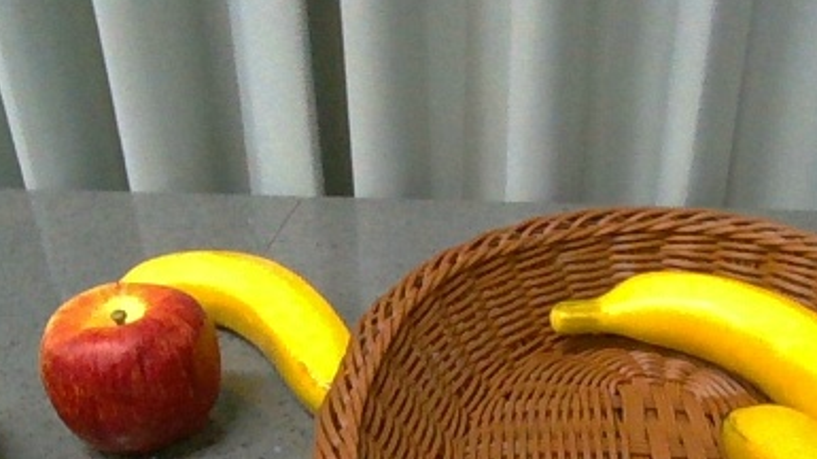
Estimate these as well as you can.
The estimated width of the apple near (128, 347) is 7.1 cm.
